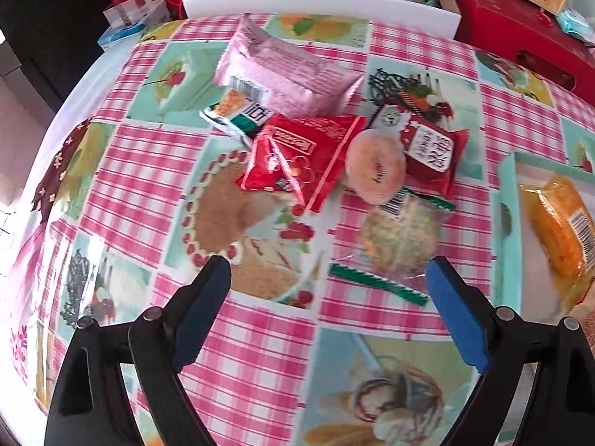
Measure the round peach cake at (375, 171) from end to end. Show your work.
Physical size ≈ 4.9 cm
Edge pixels: (375, 128), (375, 205)
Apparent size = 205 - 128 = 77 px
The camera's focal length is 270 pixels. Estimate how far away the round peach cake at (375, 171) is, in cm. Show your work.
Distance from the camera = focal length × physical size / apparent size = 270 × 4.9 / 77 = 17.2 cm
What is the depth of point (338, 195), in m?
0.19
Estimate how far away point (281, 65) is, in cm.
16.0
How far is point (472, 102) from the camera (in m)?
0.23
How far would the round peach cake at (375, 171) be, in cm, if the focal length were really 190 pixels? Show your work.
Distance from the camera = focal length × physical size / apparent size = 190 × 4.9 / 77 = 12.1 cm
